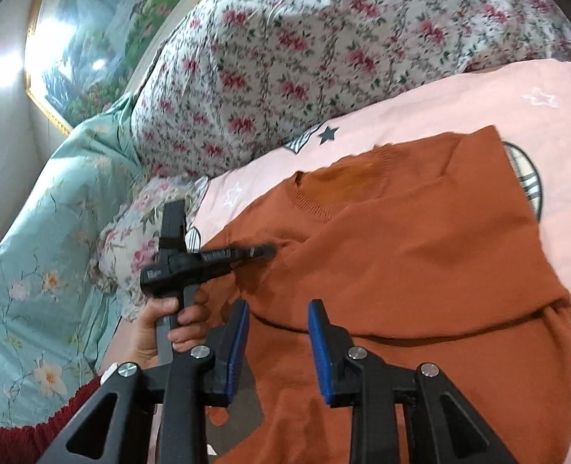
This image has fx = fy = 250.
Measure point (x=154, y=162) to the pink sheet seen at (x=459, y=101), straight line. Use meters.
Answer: 0.781 m
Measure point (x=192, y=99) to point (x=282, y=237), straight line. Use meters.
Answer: 0.372 m
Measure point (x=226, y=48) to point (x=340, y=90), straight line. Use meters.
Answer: 0.219 m
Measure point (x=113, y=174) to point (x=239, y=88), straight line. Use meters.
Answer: 0.478 m
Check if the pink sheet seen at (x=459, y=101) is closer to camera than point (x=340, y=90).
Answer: yes
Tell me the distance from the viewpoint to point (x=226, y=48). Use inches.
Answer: 13.4 in
